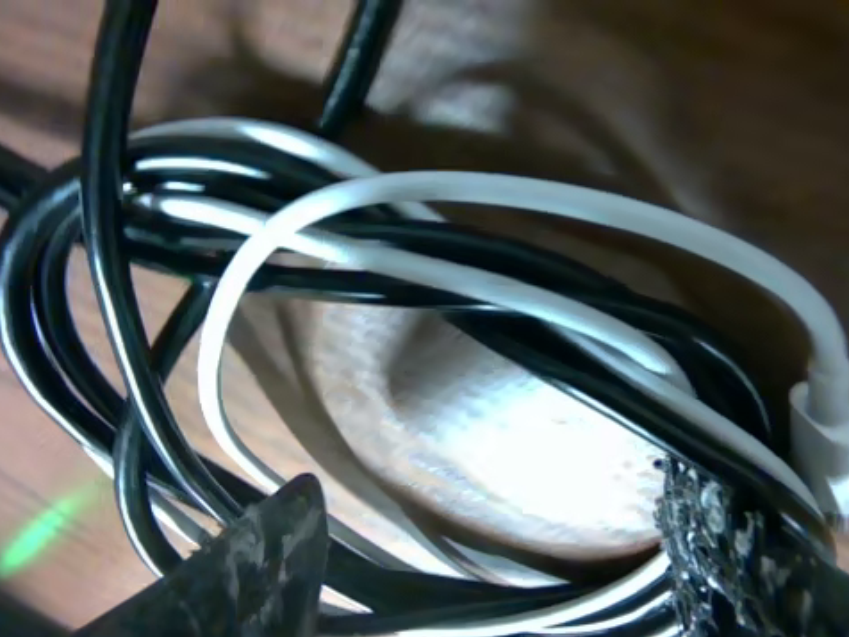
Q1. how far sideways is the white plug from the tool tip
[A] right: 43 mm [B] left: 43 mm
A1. [A] right: 43 mm

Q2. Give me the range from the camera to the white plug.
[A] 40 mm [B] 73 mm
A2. [B] 73 mm

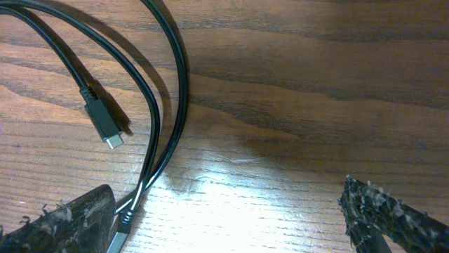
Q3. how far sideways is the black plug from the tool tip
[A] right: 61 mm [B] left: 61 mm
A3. [B] left: 61 mm

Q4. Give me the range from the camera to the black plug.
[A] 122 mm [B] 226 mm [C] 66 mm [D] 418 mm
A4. [A] 122 mm

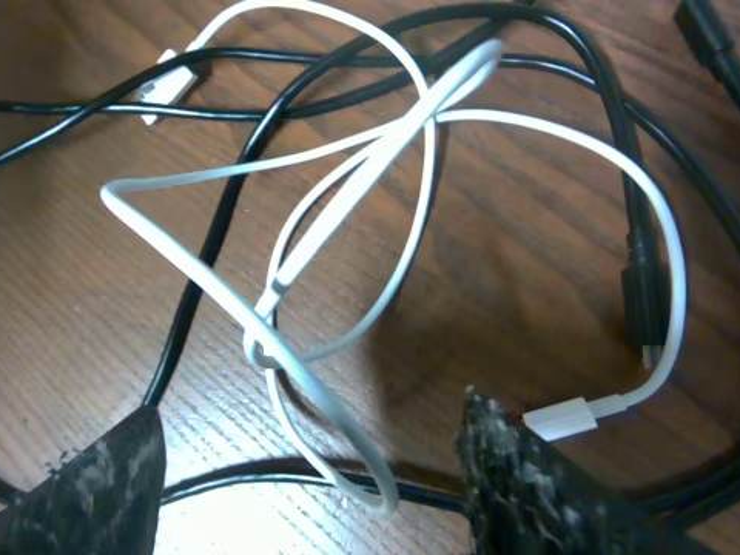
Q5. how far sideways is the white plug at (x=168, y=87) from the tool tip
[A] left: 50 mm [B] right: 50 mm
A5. [A] left: 50 mm

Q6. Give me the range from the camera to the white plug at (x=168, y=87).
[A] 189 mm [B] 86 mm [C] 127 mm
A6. [A] 189 mm

